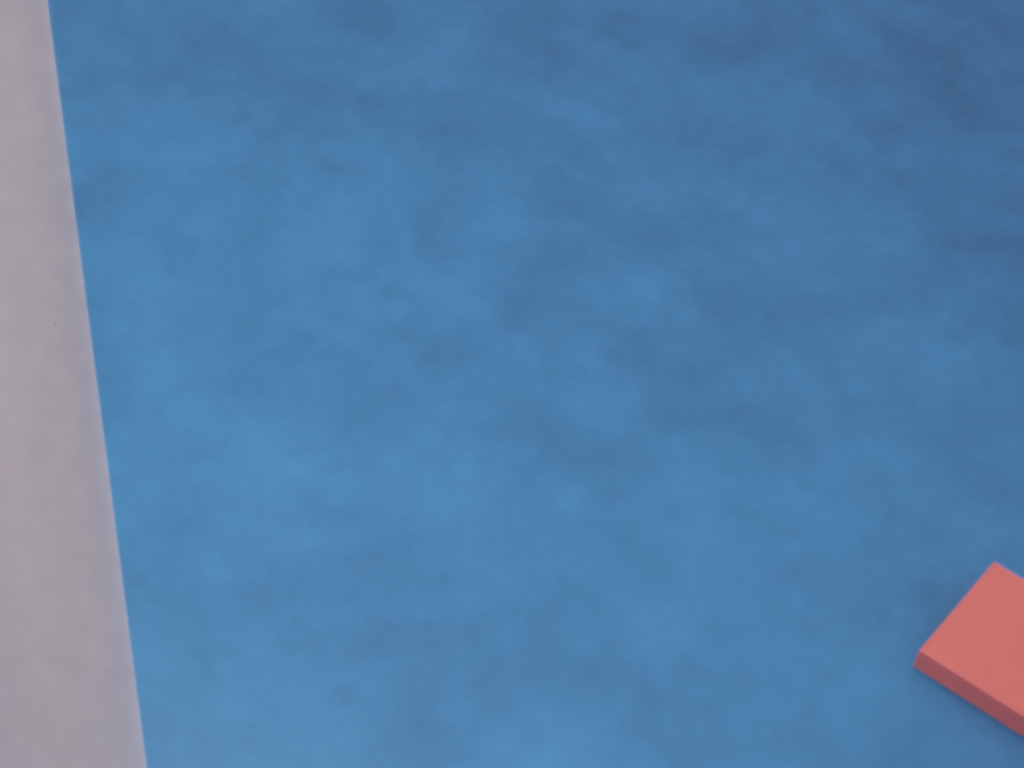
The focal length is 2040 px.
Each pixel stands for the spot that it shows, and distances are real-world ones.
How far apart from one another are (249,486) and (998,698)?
0.351 metres

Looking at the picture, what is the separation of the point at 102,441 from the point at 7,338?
0.201 feet

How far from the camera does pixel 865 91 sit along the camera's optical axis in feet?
4.037

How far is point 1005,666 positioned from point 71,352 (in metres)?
0.583

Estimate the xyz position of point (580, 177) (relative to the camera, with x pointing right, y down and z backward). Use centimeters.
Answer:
(3.8, -11.5, -113.9)

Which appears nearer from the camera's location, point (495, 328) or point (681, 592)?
point (681, 592)

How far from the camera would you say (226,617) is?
2.923ft

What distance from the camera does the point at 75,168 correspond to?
1094 mm

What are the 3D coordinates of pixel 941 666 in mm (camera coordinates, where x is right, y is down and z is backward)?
(190, 125, -903)

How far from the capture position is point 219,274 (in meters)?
1.048

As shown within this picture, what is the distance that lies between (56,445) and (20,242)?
5.7 centimetres

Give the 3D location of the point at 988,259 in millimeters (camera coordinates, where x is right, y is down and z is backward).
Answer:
(264, -69, -1130)

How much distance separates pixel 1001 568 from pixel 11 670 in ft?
1.929

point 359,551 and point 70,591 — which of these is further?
point 359,551

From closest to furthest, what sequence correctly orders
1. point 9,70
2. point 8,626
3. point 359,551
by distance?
1. point 9,70
2. point 8,626
3. point 359,551

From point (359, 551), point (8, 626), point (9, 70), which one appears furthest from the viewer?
point (359, 551)

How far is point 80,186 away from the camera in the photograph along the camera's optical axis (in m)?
1.084

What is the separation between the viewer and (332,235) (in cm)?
107.9

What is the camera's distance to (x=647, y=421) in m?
1.008

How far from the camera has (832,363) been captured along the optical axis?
1.054 metres

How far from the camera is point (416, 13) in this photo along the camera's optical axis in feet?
4.048

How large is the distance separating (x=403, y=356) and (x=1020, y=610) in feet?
1.056
